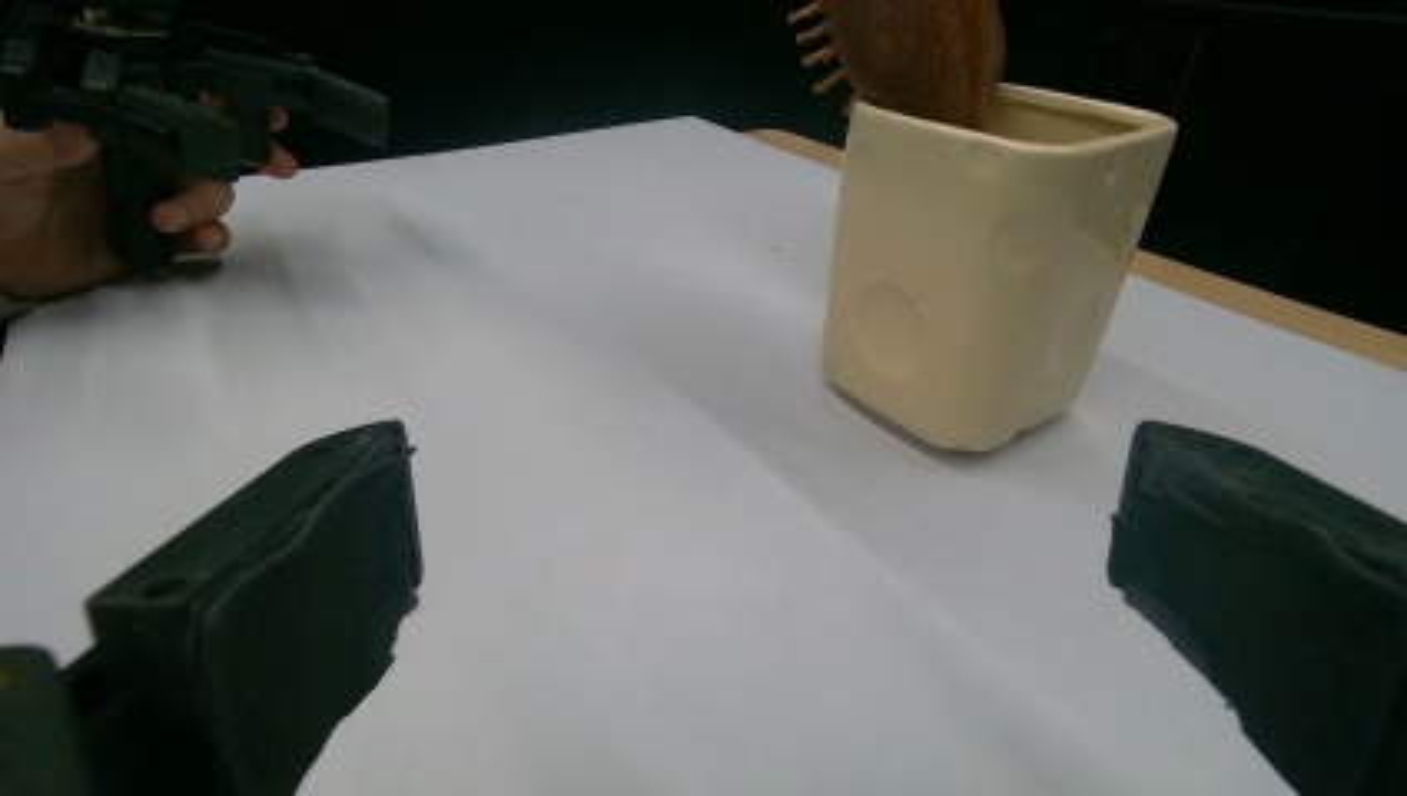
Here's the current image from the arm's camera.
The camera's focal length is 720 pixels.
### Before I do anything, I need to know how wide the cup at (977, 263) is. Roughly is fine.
10 cm

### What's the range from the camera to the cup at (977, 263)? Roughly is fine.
21 cm

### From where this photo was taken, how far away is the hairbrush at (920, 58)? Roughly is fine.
23 cm

